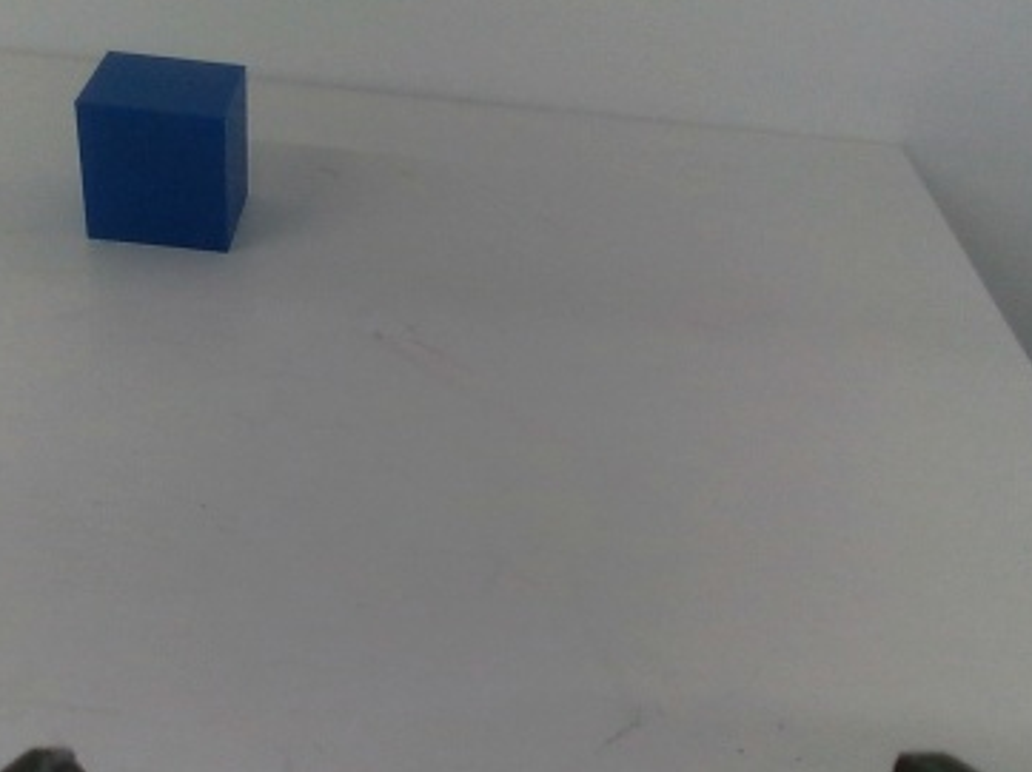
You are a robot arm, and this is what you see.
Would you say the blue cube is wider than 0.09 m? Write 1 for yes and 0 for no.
0
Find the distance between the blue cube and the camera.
about 0.441 m
